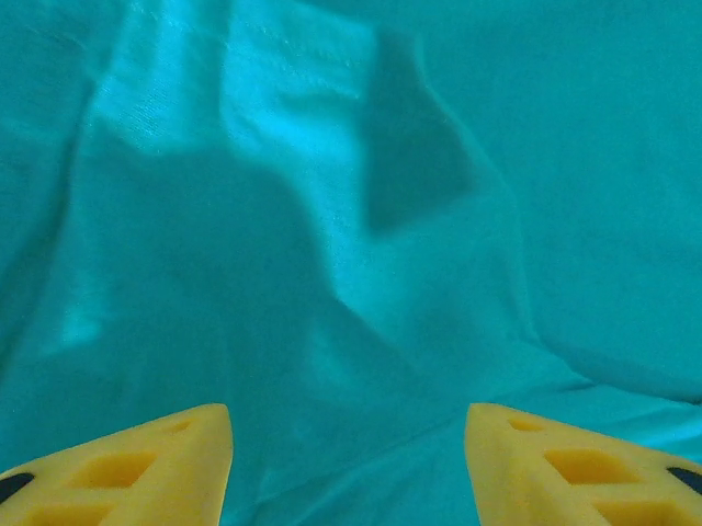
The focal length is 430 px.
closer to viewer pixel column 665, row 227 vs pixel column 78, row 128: pixel column 78, row 128
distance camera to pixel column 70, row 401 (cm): 10.9
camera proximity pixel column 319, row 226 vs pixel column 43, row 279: pixel column 43, row 279
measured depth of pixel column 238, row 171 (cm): 12.1
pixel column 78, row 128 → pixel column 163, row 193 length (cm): 2.5
